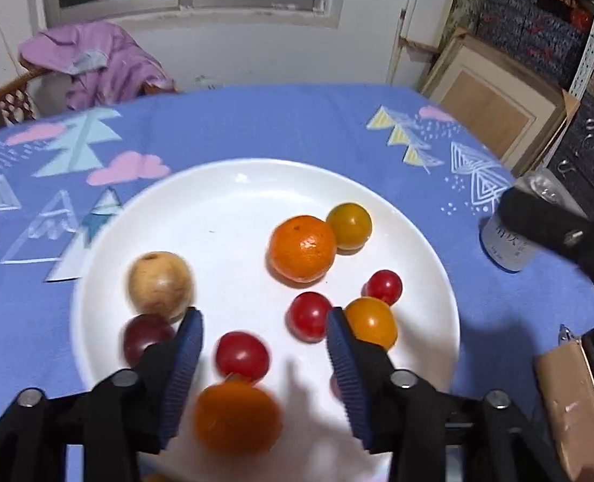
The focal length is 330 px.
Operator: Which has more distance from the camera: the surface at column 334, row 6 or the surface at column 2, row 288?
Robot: the surface at column 334, row 6
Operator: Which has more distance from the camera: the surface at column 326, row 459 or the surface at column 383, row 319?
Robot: the surface at column 383, row 319
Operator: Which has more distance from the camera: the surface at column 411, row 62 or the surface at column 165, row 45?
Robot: the surface at column 411, row 62
